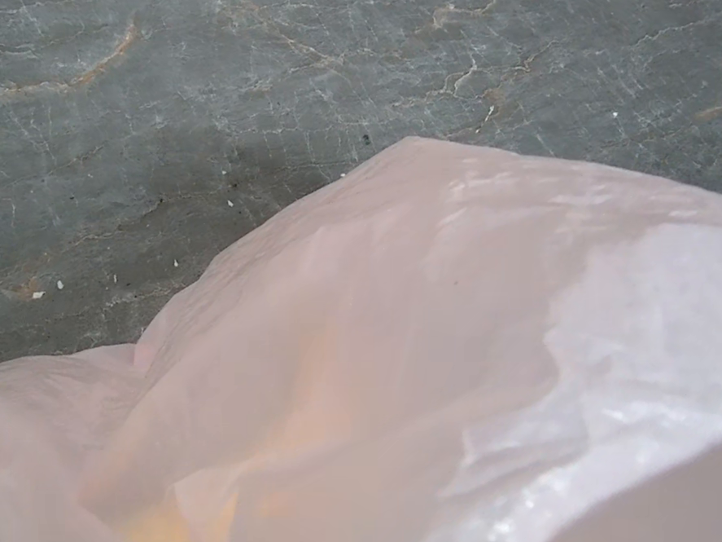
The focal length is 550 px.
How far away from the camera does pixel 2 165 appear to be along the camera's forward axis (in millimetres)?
334

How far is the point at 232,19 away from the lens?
0.452m

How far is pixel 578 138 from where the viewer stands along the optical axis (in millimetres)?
503

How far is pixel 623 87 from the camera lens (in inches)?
21.54

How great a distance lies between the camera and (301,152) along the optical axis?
0.412 metres

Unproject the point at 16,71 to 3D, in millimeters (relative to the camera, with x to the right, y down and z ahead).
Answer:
(-249, -136, 369)

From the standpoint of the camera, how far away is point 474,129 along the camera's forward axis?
0.474 metres

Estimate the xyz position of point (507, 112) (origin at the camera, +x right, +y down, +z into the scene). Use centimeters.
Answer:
(11.1, -11.7, 49.2)

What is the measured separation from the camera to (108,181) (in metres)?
0.353

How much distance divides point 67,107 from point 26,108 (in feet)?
0.093

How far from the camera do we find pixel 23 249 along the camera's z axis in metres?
0.313

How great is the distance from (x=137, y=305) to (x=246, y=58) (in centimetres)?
21.4

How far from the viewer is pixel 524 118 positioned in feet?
1.624

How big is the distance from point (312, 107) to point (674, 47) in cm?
36.1

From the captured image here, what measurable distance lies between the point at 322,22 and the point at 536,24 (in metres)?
0.199

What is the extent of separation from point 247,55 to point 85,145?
0.147m

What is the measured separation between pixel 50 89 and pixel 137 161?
85mm

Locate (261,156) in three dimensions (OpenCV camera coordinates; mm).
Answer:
(-74, -77, 401)
